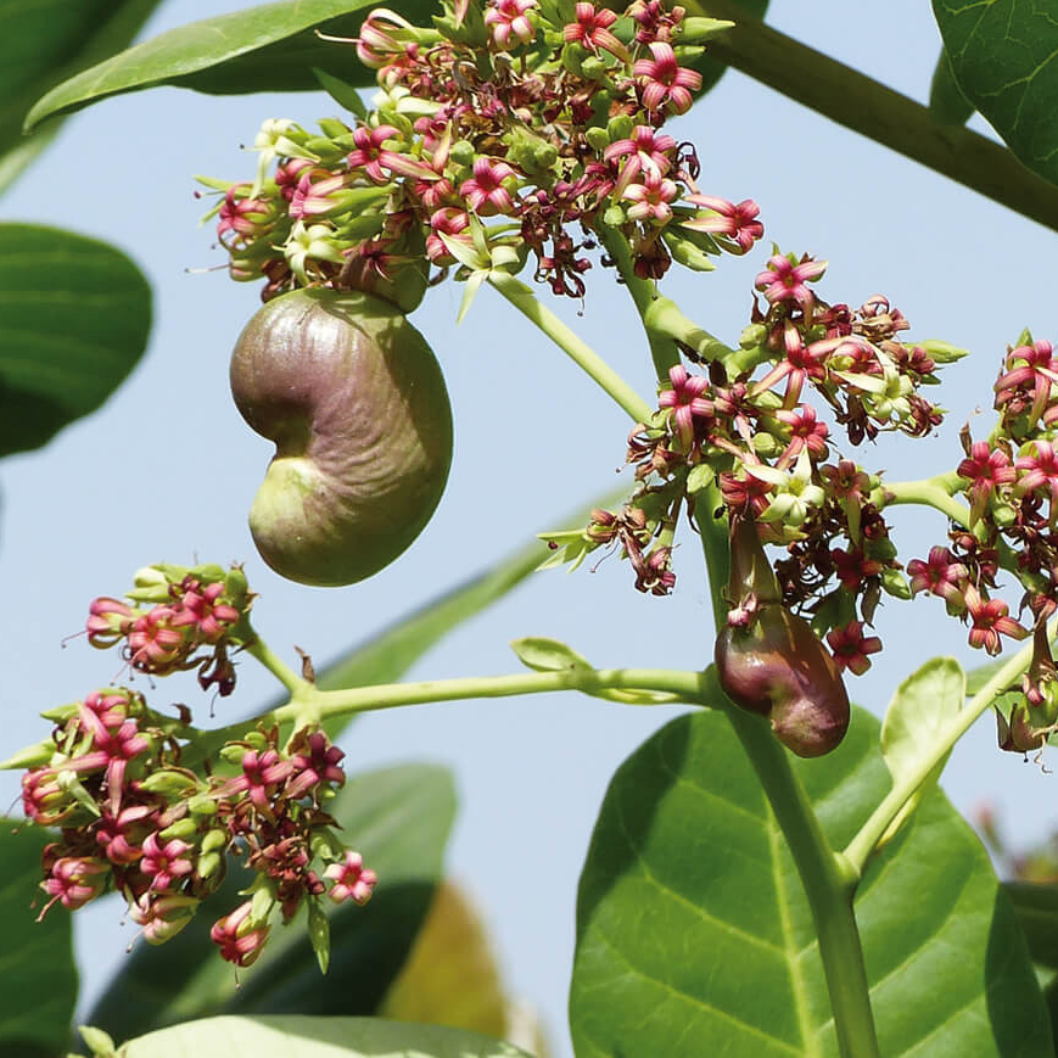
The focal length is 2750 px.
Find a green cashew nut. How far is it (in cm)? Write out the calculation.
Location: (342, 431)
Opposite edges: (330, 291), (351, 581)
Apparent span = √((351 - 330)² + (581 - 291)²) = 291 px
Actual span ≈ 3.6 cm
Depth = focal length × actual span / apparent span = 2750 × 3.6 / 291 = 34.0 cm
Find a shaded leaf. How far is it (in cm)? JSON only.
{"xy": [255, 48], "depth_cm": 35.0}
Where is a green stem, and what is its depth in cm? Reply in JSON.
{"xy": [939, 751], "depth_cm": 35.3}
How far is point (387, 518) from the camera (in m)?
0.341
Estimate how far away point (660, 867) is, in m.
0.388
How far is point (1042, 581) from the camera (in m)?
0.333
